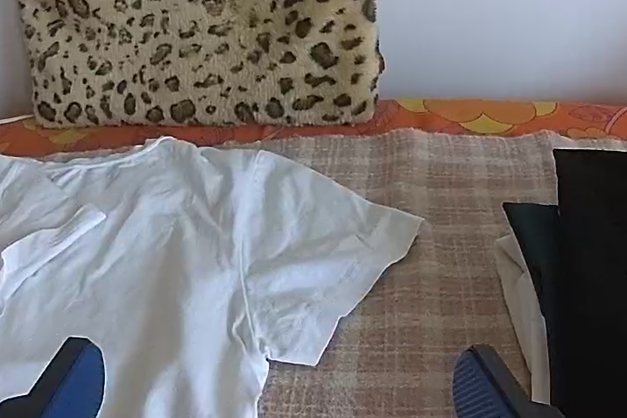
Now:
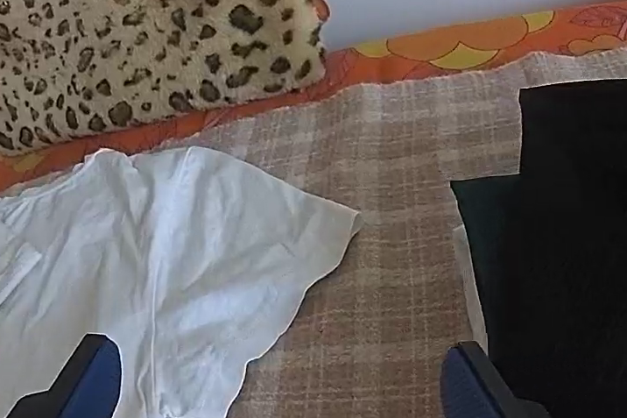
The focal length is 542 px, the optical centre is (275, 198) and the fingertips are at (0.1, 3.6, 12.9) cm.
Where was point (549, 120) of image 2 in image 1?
[577, 171]
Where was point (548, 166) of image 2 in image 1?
[582, 197]
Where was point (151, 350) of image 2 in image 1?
[245, 304]
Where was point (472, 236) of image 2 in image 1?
[524, 238]
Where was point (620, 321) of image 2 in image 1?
out of view
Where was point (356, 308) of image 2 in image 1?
[421, 288]
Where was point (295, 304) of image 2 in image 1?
[371, 281]
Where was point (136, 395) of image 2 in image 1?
[231, 339]
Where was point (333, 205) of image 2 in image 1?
[399, 212]
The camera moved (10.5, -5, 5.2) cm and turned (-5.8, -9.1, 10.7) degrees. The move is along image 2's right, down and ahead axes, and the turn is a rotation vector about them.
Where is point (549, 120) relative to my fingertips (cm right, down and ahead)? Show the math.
Match in image 1: (577, 171)
Lens distortion: too large to triangulate
Depth by eye ≈ 20.4 cm
Right of the camera ≈ 11.4 cm
Down from the camera ≈ -3.3 cm
From the fingertips = (right, down, depth) − fingertips = (11.4, -3.3, 20.4) − (0.1, 3.6, 12.9) = (11.3, -6.9, 7.5) cm
Between the fingers? no
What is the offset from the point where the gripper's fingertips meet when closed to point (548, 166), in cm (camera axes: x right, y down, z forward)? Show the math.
Match in image 1: (582, 197)
Lens distortion: too large to triangulate
Depth by eye ≈ 18.9 cm
Right of the camera ≈ 10.5 cm
Down from the camera ≈ -1.2 cm
From the fingertips = (right, down, depth) − fingertips = (10.5, -1.2, 18.9) − (0.1, 3.6, 12.9) = (10.4, -4.8, 6.0) cm
Between the fingers? no
